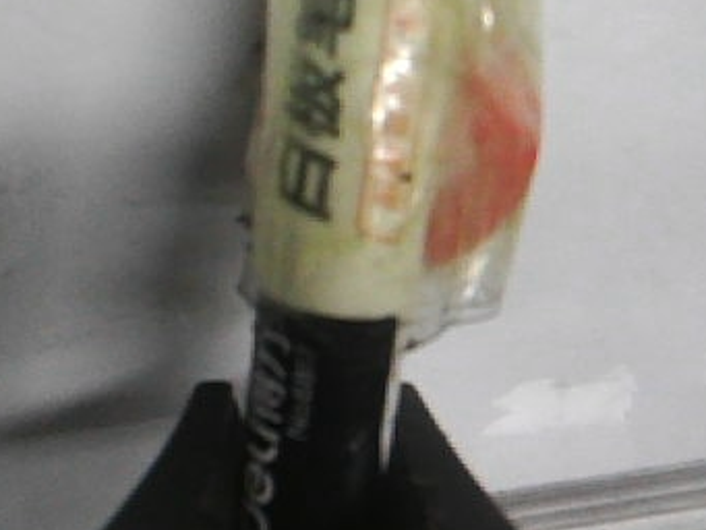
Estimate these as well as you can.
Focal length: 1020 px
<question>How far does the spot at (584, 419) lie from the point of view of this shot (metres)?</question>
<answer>0.170 metres</answer>
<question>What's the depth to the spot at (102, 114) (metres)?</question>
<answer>0.121 metres</answer>
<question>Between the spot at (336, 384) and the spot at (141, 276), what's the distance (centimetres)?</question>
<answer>5.2 centimetres</answer>
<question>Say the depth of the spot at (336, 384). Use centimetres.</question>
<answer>9.2 centimetres</answer>
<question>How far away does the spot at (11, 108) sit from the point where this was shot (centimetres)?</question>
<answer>11.9 centimetres</answer>
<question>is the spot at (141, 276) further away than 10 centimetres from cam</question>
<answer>yep</answer>
